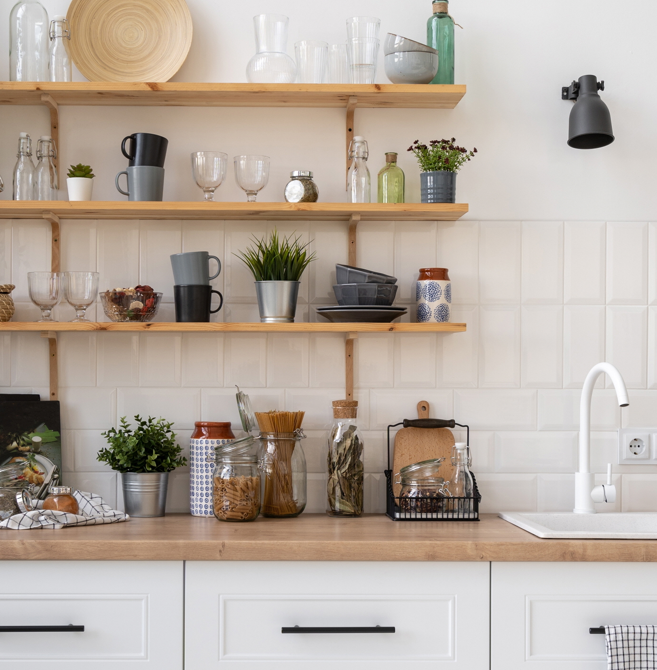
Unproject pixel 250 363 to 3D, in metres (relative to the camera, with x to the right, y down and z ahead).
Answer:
(-0.22, 0.08, 2.31)

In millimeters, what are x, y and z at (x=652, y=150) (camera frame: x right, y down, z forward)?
(925, -528, 2378)

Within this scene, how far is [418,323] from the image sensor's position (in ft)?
7.17

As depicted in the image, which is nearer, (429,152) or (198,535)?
(198,535)

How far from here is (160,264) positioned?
231 cm

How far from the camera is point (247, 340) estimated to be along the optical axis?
2.31 metres

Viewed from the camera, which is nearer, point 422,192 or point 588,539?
point 588,539

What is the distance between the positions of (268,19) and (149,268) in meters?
0.75

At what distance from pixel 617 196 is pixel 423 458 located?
93 centimetres

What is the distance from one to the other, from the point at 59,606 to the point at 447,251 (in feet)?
4.46

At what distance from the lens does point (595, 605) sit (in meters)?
1.82

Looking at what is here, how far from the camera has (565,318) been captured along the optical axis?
2.37 meters

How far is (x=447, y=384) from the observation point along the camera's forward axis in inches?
92.3

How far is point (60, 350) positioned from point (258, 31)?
1.03m

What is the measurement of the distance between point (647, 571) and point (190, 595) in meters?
0.99

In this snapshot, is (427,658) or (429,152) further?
(429,152)

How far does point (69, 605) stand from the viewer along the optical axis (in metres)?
1.77

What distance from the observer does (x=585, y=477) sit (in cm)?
221

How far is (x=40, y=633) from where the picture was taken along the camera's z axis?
1.76 meters

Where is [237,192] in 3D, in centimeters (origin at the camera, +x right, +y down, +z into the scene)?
(-26, -40, 232)

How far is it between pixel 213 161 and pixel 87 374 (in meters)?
0.69
